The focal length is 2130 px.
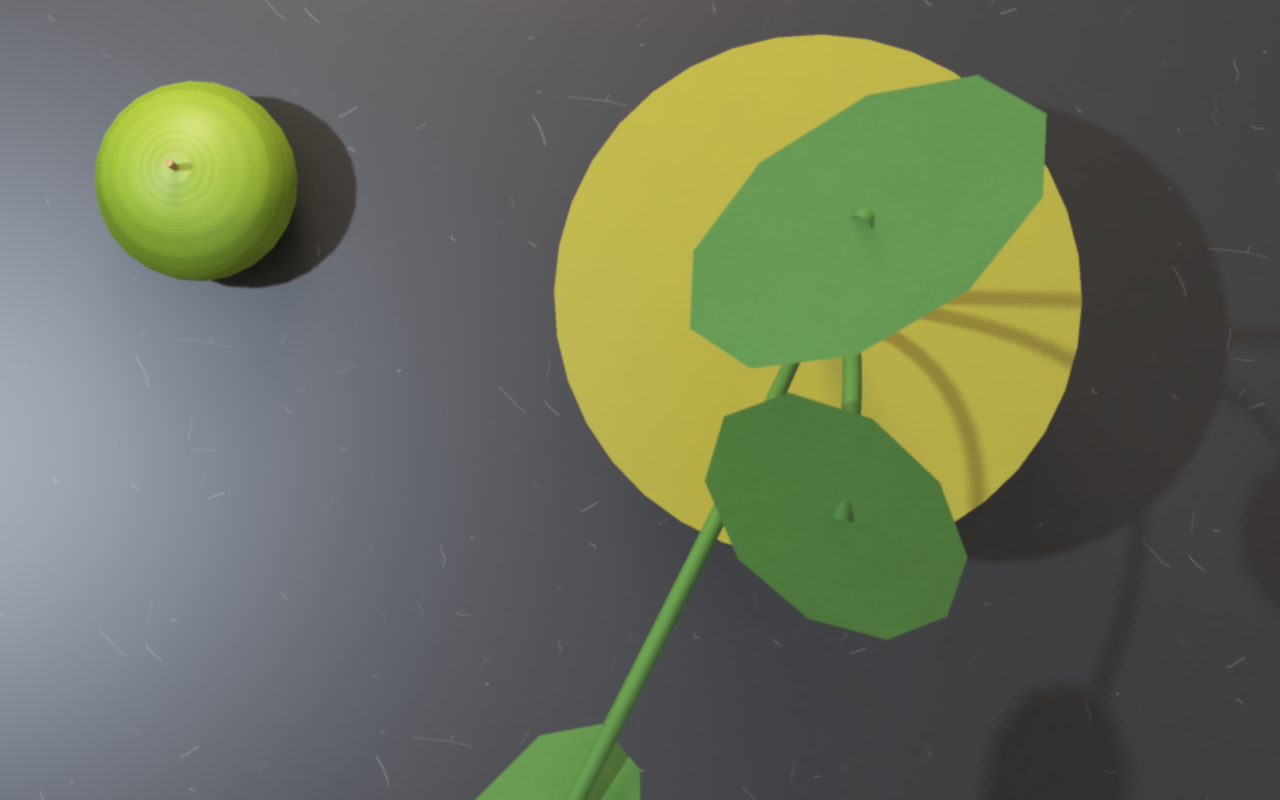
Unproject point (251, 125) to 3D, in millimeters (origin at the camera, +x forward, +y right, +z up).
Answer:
(690, -126, 89)

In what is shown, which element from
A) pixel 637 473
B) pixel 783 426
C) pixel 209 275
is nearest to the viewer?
pixel 783 426

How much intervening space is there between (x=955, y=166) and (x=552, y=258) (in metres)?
0.399

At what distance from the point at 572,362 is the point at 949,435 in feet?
0.355

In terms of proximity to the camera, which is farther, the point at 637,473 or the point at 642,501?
the point at 642,501

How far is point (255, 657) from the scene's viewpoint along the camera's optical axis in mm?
731

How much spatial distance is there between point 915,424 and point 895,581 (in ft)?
0.582

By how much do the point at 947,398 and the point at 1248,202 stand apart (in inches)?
7.70

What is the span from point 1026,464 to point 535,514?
17.0 centimetres

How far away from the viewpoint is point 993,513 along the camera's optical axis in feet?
2.397

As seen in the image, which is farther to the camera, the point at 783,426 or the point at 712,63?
the point at 712,63

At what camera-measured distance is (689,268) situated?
601 millimetres

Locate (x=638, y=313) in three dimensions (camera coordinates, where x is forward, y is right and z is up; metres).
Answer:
(0.601, 0.000, 0.024)

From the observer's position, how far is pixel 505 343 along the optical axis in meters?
0.735

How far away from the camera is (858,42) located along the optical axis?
0.604 m

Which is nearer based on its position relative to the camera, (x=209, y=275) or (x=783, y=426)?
(x=783, y=426)

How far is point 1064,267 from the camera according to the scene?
600 millimetres

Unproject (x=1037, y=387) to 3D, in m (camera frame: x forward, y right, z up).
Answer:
(0.598, 0.112, 0.004)

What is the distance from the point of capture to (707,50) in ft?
2.425

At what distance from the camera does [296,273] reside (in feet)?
2.419

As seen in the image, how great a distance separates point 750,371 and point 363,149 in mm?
205

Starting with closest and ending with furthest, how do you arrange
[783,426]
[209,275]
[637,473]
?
[783,426], [637,473], [209,275]

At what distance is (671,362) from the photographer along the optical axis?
0.600 meters
